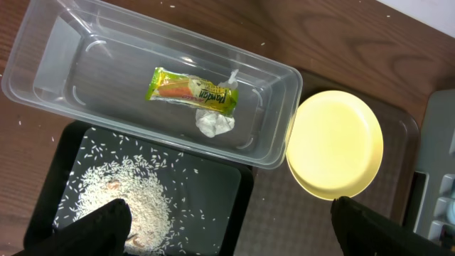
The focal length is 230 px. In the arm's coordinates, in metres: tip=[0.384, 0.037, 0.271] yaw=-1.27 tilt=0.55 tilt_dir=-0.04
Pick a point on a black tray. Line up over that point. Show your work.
Black tray: at (215, 190)
Spot straight below the gripper: (193, 160)
Offset right in the image ≈ 0.037 m
Offset up in the image ≈ -0.049 m
Image right, in the arm's axes = (cos(yaw), sin(yaw)) = (cos(-1.27), sin(-1.27)) = (0.296, -0.955)
Image up, in the arm's axes = (-sin(yaw), cos(yaw)) = (0.955, 0.296)
Move = offset right * image right + offset up * image up = 0.037 * (0.296, -0.955) + (-0.049) * (0.955, 0.296) = (-0.036, -0.050) m
Goal = tip + move = (0.384, 0.037) + (-0.036, -0.050) = (0.348, -0.013) m
Length of the move = sqrt((-0.036)^2 + (-0.050)^2) = 0.062 m
Already lined up (within 0.02 m)? 0.062 >= 0.02, so no
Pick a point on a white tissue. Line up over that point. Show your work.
White tissue: at (214, 124)
Spot straight below the gripper: (193, 160)
Offset right in the image ≈ 0.029 m
Offset up in the image ≈ 0.055 m
Image right, in the arm's axes = (cos(yaw), sin(yaw)) = (cos(-1.27), sin(-1.27)) = (0.296, -0.955)
Image up, in the arm's axes = (-sin(yaw), cos(yaw)) = (0.955, 0.296)
Move = offset right * image right + offset up * image up = 0.029 * (0.296, -0.955) + 0.055 * (0.955, 0.296) = (0.061, -0.011) m
Goal = tip + move = (0.384, 0.037) + (0.061, -0.011) = (0.445, 0.026) m
Length of the move = sqrt(0.061^2 + (-0.011)^2) = 0.062 m
Already lined up (within 0.02 m)? 0.062 >= 0.02, so no
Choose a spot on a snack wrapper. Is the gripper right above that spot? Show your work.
Snack wrapper: at (178, 88)
Spot straight below the gripper: (193, 160)
Offset right in the image ≈ -0.026 m
Offset up in the image ≈ 0.106 m
Image right, in the arm's axes = (cos(yaw), sin(yaw)) = (cos(-1.27), sin(-1.27)) = (0.296, -0.955)
Image up, in the arm's axes = (-sin(yaw), cos(yaw)) = (0.955, 0.296)
Move = offset right * image right + offset up * image up = -0.026 * (0.296, -0.955) + 0.106 * (0.955, 0.296) = (0.094, 0.056) m
Goal = tip + move = (0.384, 0.037) + (0.094, 0.056) = (0.478, 0.093) m
Length of the move = sqrt(0.094^2 + 0.056^2) = 0.109 m
Lined up (within 0.02 m)? 0.109 >= 0.02, so no
